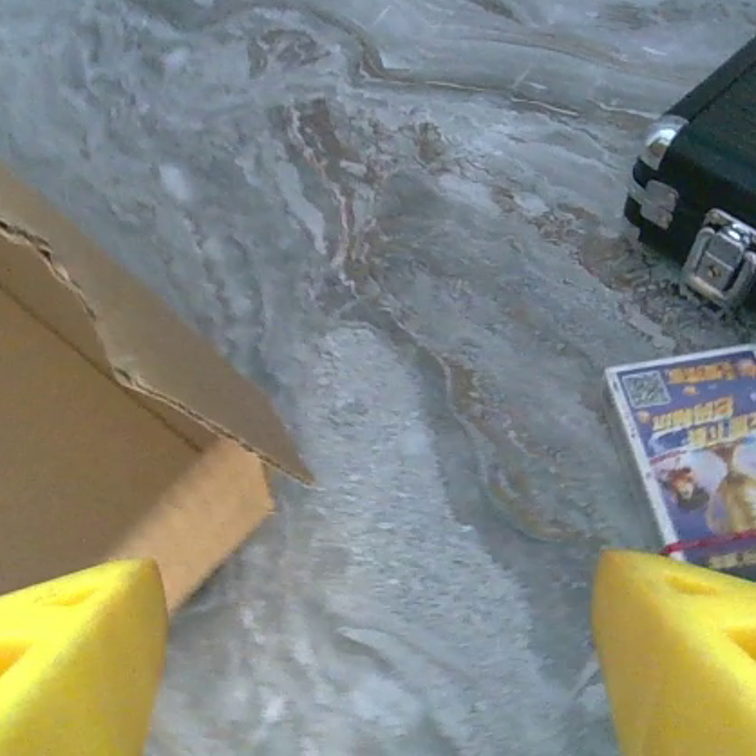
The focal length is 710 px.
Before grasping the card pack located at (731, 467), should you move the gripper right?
Yes.
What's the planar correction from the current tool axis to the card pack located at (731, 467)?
Right: 12.3 cm, then down: 7.6 cm.
